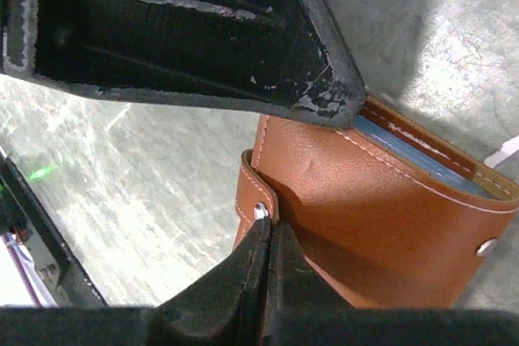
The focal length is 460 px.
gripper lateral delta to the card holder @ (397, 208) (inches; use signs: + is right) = 1.4
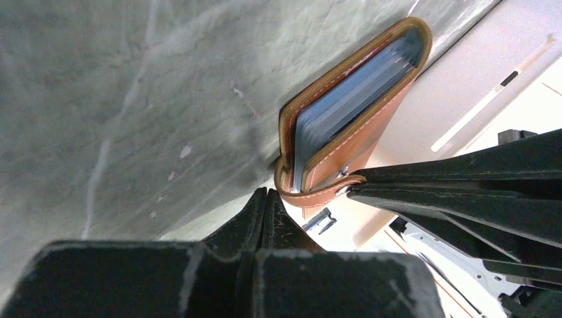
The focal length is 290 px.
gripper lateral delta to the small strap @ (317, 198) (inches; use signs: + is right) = 0.9
